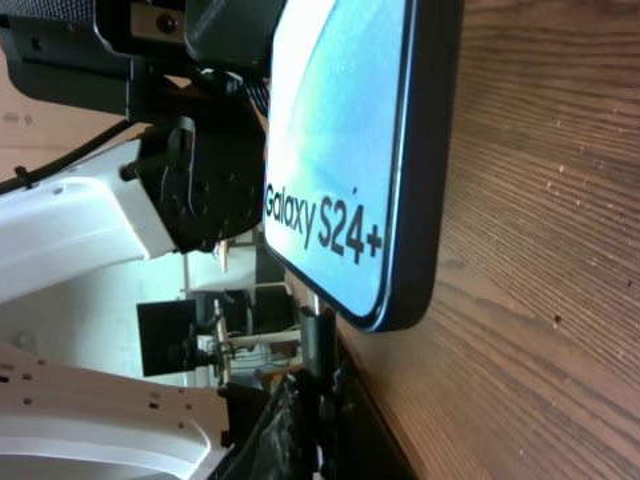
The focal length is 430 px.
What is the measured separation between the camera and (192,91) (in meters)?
0.237

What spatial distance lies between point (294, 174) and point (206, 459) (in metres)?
0.336

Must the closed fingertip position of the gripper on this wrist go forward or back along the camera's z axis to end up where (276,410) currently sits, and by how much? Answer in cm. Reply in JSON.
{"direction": "back", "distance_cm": 2.1}

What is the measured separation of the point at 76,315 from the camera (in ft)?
13.657

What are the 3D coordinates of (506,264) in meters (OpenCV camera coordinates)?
(0.110, 0.015, 0.252)

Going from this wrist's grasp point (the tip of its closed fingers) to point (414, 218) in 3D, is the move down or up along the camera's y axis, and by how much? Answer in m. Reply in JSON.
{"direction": "up", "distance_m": 0.037}

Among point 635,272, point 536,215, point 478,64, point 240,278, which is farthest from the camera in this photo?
point 240,278

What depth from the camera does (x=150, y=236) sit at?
0.777 feet

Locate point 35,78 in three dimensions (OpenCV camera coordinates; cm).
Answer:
(-12.9, -7.3, 19.8)

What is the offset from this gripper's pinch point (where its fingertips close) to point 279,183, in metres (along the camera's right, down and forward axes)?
(-0.013, -0.049, 0.014)

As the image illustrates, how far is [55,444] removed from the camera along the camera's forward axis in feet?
1.007

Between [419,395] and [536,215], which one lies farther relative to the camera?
[419,395]

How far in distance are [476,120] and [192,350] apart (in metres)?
3.520

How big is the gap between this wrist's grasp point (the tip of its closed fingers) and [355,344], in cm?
40.9

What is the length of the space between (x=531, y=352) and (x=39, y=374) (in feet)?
1.090

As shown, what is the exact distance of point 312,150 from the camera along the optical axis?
86 millimetres

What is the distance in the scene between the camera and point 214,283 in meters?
4.076

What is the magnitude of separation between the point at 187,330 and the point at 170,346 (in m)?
0.177

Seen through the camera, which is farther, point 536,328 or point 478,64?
point 478,64

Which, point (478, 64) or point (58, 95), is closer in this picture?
point (58, 95)

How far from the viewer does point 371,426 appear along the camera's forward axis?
2.68 inches

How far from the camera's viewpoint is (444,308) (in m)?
0.315

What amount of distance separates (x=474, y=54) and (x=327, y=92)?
0.235 meters

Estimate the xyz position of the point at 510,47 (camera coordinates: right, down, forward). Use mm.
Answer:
(108, -110, 241)

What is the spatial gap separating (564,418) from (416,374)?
15.2 cm

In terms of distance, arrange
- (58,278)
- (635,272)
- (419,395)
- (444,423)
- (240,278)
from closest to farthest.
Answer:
(635,272) → (58,278) → (444,423) → (419,395) → (240,278)

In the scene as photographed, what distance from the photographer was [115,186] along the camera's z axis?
0.224 meters
